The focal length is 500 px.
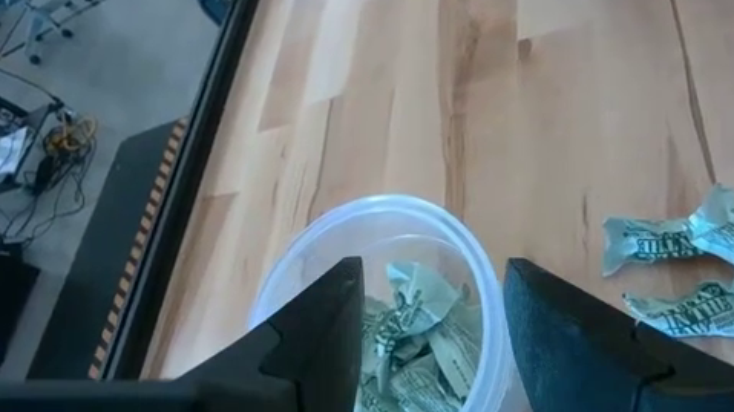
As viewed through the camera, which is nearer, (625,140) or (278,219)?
(625,140)

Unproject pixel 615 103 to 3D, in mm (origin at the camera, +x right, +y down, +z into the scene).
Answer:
(129, -54, 250)

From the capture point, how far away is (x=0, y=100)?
285.8 centimetres

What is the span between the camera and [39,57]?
3605 millimetres

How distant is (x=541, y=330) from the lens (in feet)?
0.275

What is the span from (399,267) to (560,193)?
0.100 m

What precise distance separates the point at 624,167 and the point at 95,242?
7.520 ft

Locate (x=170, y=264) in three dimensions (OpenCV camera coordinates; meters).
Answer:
(-0.151, 0.045, 0.390)

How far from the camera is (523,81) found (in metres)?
0.288

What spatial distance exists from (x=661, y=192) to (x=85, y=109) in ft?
10.397

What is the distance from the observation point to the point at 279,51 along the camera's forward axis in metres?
0.447

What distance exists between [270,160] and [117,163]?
2253 millimetres

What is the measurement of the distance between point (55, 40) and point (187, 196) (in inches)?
157.38

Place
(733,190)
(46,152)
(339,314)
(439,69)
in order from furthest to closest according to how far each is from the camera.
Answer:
(46,152), (439,69), (733,190), (339,314)

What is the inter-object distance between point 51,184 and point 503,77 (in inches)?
114.62

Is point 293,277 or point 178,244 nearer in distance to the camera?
point 293,277

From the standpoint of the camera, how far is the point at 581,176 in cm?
24.4

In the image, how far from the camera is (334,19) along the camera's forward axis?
423mm

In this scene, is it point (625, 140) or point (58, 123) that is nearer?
point (625, 140)

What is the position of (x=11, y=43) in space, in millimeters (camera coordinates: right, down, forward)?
(-2359, -1081, 3350)

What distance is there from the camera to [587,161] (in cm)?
24.5

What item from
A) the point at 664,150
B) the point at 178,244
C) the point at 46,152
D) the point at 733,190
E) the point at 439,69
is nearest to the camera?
the point at 733,190

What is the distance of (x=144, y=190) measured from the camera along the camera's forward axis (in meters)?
2.110
